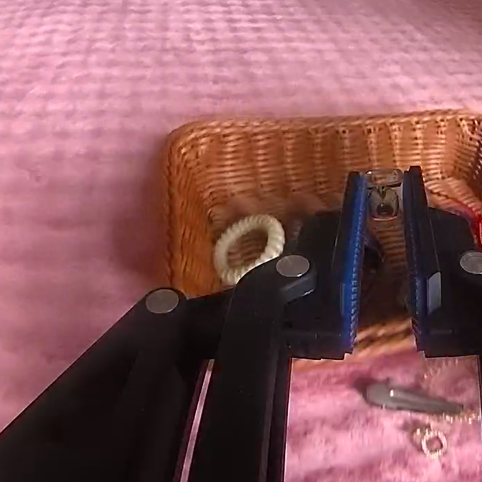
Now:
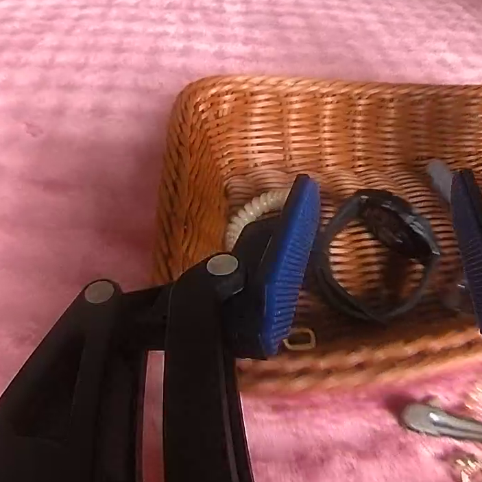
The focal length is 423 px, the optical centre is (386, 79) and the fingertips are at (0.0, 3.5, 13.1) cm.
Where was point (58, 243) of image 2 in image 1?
[71, 274]
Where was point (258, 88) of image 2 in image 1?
[229, 130]
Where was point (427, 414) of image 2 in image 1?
[388, 392]
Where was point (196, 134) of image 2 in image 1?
[182, 173]
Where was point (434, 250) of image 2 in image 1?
[382, 258]
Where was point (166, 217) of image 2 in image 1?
[166, 244]
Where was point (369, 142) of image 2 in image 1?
[328, 168]
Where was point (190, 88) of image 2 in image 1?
[173, 134]
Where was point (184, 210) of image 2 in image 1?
[179, 237]
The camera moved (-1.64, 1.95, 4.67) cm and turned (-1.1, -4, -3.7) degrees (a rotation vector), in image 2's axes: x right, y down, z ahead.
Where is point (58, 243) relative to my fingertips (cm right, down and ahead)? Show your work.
Same point in image 1: (71, 274)
Lens distortion: too large to triangulate
Estimated depth: about 17.2 cm
Right of the camera: about -18.6 cm
Down from the camera: about 9.3 cm
Offset = (right, down, depth) - fingertips = (-18.6, 9.3, 17.2) - (0.0, 3.5, 13.1) = (-18.6, 5.8, 4.1) cm
Between the fingers? no
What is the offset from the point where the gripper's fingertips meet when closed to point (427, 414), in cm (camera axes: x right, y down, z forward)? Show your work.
Same point in image 1: (388, 392)
Lens distortion: too large to triangulate
Estimated depth: about 15.5 cm
Right of the camera: about 2.0 cm
Down from the camera: about 16.0 cm
Offset = (right, down, depth) - fingertips = (2.0, 16.0, 15.5) - (0.0, 3.5, 13.1) = (2.0, 12.5, 2.4) cm
Between the fingers? no
